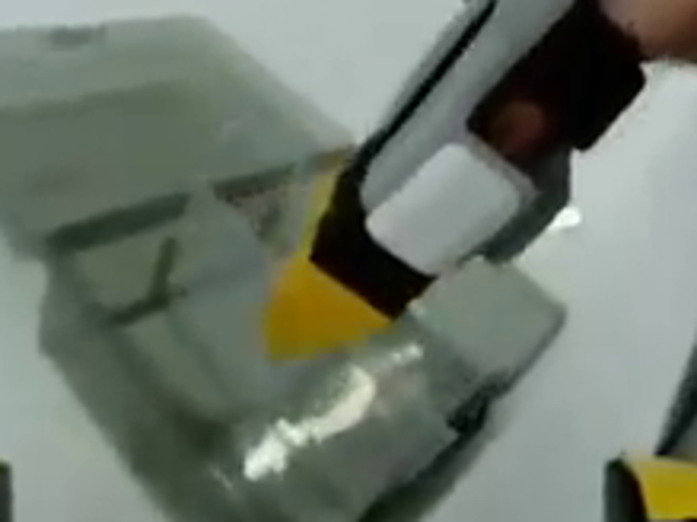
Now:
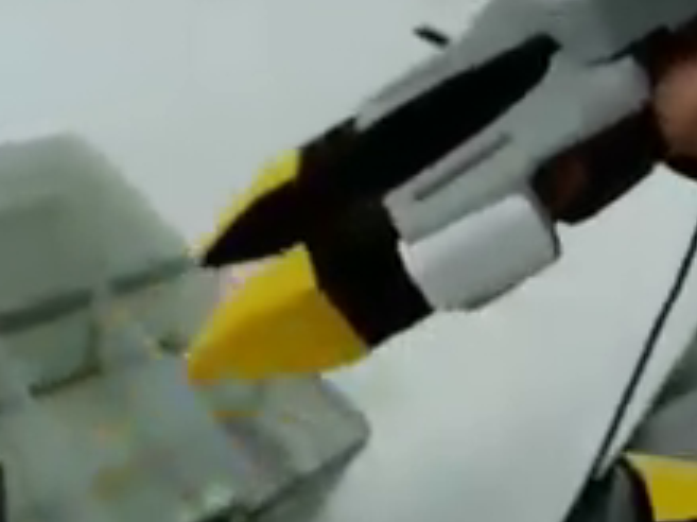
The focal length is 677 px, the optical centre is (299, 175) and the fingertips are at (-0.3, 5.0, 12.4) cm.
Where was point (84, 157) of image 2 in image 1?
[214, 41]
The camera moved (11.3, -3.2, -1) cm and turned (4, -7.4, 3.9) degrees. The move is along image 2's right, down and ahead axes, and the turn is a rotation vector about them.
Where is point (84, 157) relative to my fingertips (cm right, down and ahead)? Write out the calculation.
Same point in image 1: (214, 41)
Lens distortion: small
Without the rotation = (214, 41) rotated by (-4, 7.4, -3.9) degrees = (295, 93)
Parallax in x = 295 - 84 = 211 px
Pixels from centre = 295 - 299 = -4 px
Depth = (focal length * move right - pixels from centre * move ahead) / parallax = (677 * 11.3 - (-4) * (-1)) / 211 = (7650.1 - 4) / 211 = 7646.1 / 211 = 36.2 cm
Right of the camera ≈ -12.0 cm
Down from the camera ≈ -1.0 cm
From the fingertips = (right, down, depth) - fingertips = (-12.0, -1.0, 36.2) - (-0.3, 5.0, 12.4) = (-11.7, -6.0, 23.8) cm
Between the fingers? no
